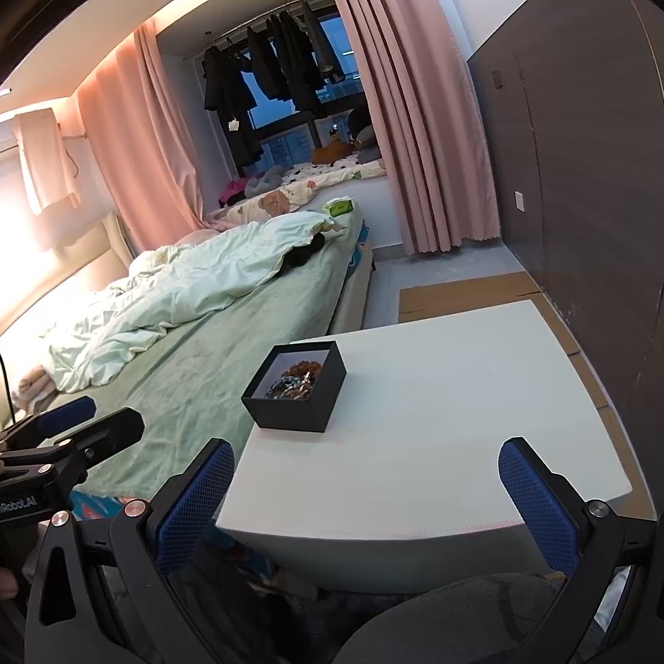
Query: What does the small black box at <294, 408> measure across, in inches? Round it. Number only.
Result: 5
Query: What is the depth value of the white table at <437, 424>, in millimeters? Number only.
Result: 349
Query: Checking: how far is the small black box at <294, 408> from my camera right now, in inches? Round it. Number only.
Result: 15
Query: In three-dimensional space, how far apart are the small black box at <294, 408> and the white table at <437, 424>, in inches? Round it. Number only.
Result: 7
